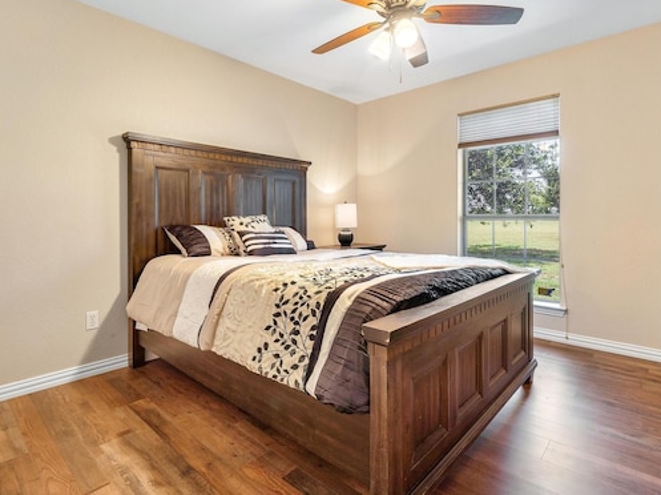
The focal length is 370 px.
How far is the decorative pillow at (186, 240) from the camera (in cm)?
276.6
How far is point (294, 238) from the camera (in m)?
3.475
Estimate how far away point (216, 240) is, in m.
2.877
